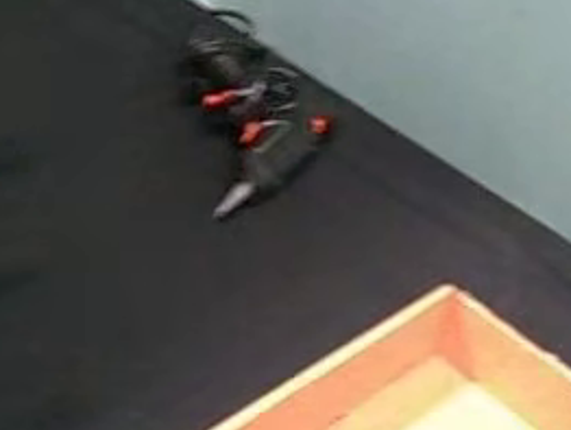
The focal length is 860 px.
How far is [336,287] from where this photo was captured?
43.9 centimetres

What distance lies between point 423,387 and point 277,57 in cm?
27.0

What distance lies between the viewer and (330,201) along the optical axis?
1.623 ft

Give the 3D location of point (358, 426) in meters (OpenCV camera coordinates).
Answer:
(0.032, 0.091, 0.367)

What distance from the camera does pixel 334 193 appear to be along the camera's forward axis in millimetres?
503

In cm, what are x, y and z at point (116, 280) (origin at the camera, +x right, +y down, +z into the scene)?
(-8.2, 3.2, 42.4)

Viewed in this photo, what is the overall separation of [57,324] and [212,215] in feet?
0.37

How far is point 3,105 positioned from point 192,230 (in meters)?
0.16

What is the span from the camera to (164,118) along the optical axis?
54.3cm

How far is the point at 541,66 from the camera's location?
2.583 feet

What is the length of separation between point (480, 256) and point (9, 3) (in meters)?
0.39

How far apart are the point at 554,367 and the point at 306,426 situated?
0.354 ft

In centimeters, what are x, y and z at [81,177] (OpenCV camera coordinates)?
(-11.3, -2.0, 48.6)

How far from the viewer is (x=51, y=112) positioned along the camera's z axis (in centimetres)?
53.5

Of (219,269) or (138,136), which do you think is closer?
(219,269)

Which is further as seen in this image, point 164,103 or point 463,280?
point 164,103

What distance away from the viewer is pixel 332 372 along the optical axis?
0.34m

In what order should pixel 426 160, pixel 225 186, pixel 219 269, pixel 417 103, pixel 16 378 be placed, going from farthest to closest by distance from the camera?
pixel 417 103
pixel 426 160
pixel 225 186
pixel 219 269
pixel 16 378

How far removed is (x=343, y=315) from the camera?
1.392 feet

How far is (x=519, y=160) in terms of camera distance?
84.3cm

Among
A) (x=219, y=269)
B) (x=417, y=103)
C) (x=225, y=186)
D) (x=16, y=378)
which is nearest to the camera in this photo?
(x=16, y=378)

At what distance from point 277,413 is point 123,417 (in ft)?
0.24
